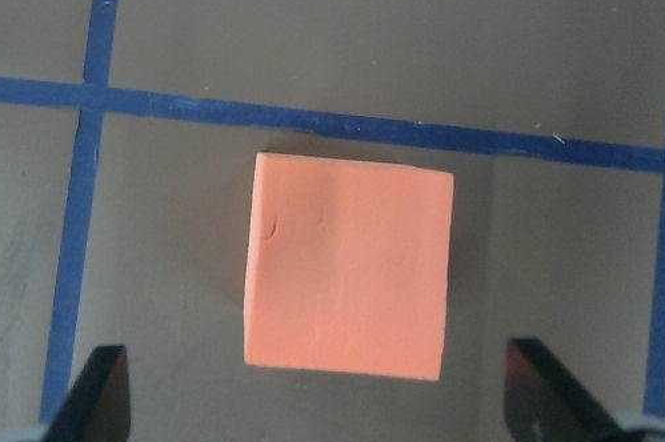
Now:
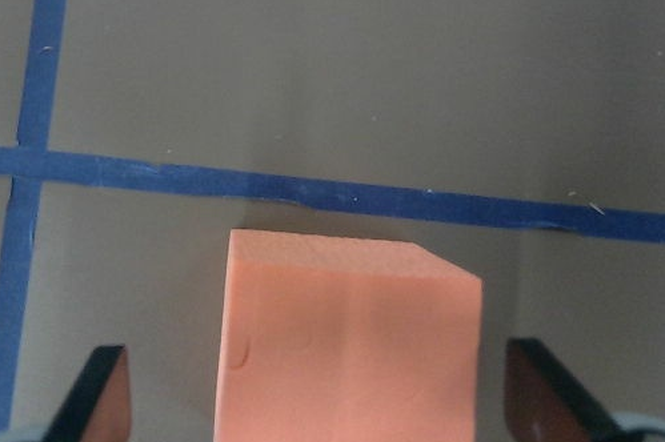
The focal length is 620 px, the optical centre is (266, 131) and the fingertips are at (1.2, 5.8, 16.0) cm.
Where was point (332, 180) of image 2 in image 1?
[339, 113]
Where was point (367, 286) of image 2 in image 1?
[364, 179]
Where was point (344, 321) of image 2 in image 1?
[347, 204]
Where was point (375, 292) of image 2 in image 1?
[370, 183]
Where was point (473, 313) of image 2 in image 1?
[446, 201]
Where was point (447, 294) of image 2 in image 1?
[425, 187]
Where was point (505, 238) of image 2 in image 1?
[482, 162]
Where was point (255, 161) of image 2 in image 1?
[277, 97]
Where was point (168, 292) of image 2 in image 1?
[206, 203]
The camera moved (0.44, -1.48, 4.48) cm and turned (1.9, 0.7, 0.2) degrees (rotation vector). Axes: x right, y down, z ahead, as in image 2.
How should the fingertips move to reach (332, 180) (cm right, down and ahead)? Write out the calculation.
In image 1: (339, 113)
Lens distortion: small
Corrected for the turn = (339, 113) rotated by (-1.9, -0.7, -0.2) degrees = (331, 133)
Shift in y = 133 - 180 = -47 px
Pixels from centre = 133 - 131 = 2 px
Depth = (focal length * move down - pixels from centre * move ahead) / shift = (620 * (-1.48) - 2 * 4.48) / (-47) = (-917.6 - 8.96) / (-47) = -926.56 / (-47) = 19.7 cm
Right of the camera = (x - centre x) * depth / focal length = (332 - 266) * 19.7 / 620 = 2.1 cm
Down from the camera = (y - centre y) * depth / focal length = (180 - 131) * 19.7 / 620 = 1.6 cm
From the fingertips = (right, down, depth) - fingertips = (2.1, 1.6, 19.7) - (1.2, 5.8, 16.0) = (0.9, -4.2, 3.7) cm
Between the fingers? no
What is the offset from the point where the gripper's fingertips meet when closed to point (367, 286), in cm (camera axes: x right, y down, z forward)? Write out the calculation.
In image 1: (364, 179)
Lens distortion: small
Corrected for the turn = (364, 179) rotated by (-1.9, -0.7, -0.2) degrees = (357, 199)
Shift in y = 199 - 286 = -87 px
Pixels from centre = 199 - 131 = 68 px
Depth = (focal length * move down - pixels from centre * move ahead) / shift = (620 * (-1.48) - 68 * 4.48) / (-87) = (-917.6 - 304.64) / (-87) = -1222.24 / (-87) = 14.0 cm
Right of the camera = (x - centre x) * depth / focal length = (367 - 266) * 14.0 / 620 = 2.3 cm
Down from the camera = (y - centre y) * depth / focal length = (286 - 131) * 14.0 / 620 = 3.5 cm
From the fingertips = (right, down, depth) - fingertips = (2.3, 3.5, 14.0) - (1.2, 5.8, 16.0) = (1.1, -2.3, -2.0) cm
Between the fingers? no
